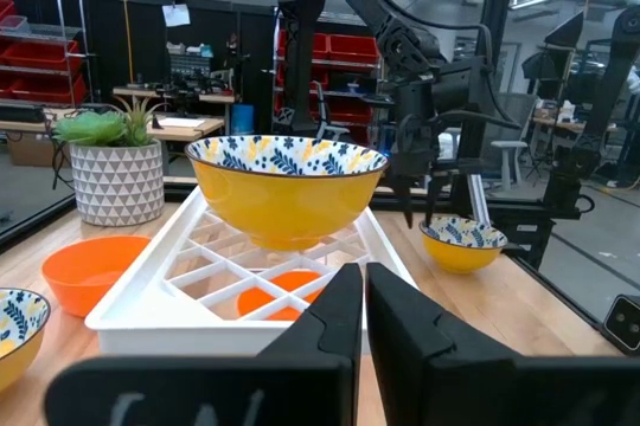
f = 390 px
> I want to know the distance between the gripper fingertips and the orange bowl @ column 85, row 266. Give it in centimetres. Leave out the unit.
43.2
> Quick check: fingertips to the patterned bowl @ column 458, row 246, along the approach axis, how far? Give it in centimetres. Leave out the unit.
36.4
> Tell me the sideways offset of the patterned bowl @ column 458, row 246 relative to the end effector. Give it in centimetres. Leave out the unit. Count right as positive.
15.6
